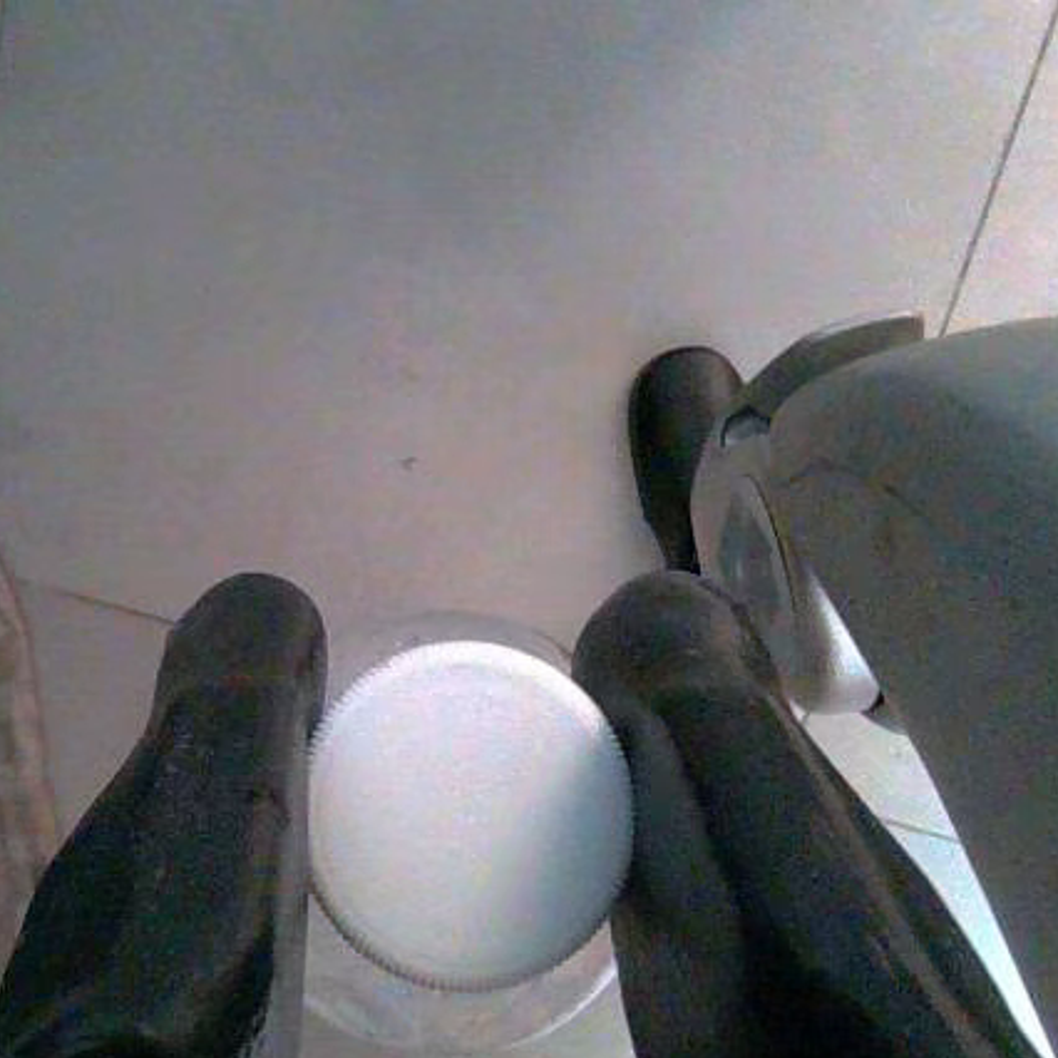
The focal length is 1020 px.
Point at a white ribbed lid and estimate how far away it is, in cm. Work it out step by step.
Position in the image: (470, 810)
Edges: (470, 642), (470, 992)
Size in the image = 992 − 642 = 350 px
Actual size ≈ 2.8 cm
Depth = focal length × actual size ÷ size in the image = 1020 × 2.8 ÷ 350 = 8.2 cm
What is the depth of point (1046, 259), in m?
0.557
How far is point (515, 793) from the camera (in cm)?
8.0
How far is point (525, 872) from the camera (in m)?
0.080
